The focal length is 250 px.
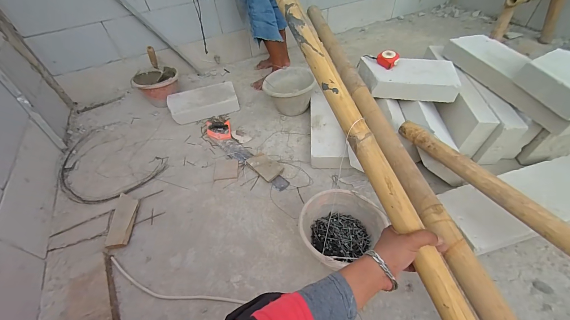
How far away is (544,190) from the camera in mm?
804

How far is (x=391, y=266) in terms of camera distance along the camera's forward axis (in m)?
0.381

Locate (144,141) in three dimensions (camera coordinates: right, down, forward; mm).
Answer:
(-672, -90, 1195)

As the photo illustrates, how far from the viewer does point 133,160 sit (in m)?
1.121

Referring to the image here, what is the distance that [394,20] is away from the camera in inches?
75.89

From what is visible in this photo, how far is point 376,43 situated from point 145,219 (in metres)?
1.725

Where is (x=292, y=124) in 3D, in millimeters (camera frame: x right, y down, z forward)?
(38, -172, 1221)

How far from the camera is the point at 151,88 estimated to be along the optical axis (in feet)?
4.174

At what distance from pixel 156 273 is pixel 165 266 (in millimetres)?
31

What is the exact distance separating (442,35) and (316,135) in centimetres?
127.8

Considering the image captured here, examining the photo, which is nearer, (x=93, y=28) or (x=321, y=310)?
(x=321, y=310)

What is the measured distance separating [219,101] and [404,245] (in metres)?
1.091

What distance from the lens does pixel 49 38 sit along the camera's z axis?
3.885 feet

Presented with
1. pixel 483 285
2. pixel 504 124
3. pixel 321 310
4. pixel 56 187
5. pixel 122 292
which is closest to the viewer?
pixel 321 310

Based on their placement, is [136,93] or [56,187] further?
[136,93]

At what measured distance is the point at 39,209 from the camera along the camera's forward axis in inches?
35.22

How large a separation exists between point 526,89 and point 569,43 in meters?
1.186

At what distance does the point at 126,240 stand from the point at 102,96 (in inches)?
39.17

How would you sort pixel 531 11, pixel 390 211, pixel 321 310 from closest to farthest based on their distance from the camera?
pixel 321 310, pixel 390 211, pixel 531 11

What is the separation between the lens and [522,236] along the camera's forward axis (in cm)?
74.1

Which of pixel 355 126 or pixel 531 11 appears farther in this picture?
pixel 531 11

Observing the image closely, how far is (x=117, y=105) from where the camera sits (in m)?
1.408

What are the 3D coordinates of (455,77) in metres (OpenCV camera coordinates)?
(0.656, -0.318, 0.960)
